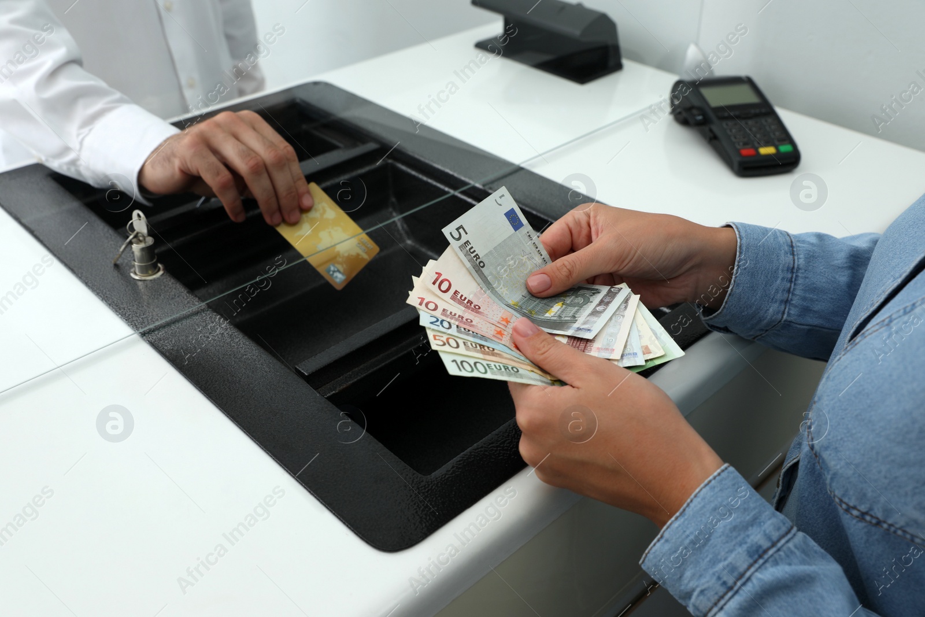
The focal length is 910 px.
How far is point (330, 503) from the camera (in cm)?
57.5
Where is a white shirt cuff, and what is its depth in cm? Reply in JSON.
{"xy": [123, 148], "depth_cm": 81.5}
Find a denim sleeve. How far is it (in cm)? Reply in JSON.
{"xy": [793, 288], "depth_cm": 72.4}
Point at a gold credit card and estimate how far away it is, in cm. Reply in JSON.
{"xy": [330, 240], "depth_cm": 81.3}
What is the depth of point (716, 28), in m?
1.110
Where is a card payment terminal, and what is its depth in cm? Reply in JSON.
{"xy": [736, 124], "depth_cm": 97.7}
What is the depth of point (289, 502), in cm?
58.0
